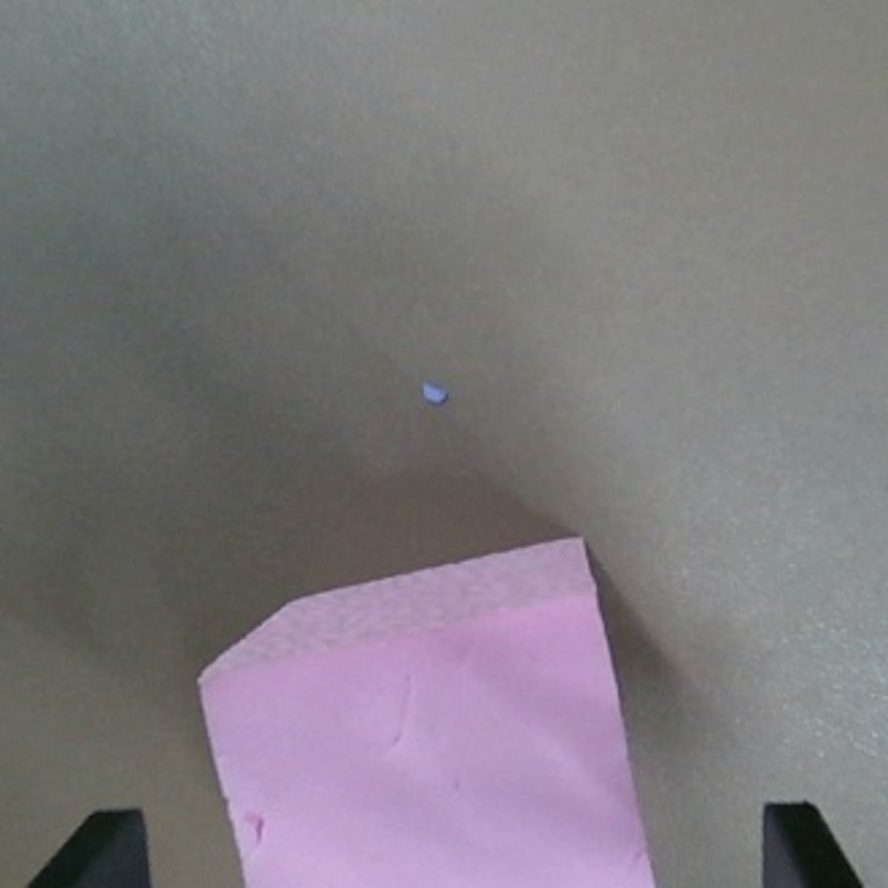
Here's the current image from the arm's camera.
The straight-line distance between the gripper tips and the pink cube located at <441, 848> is 1.3 cm.
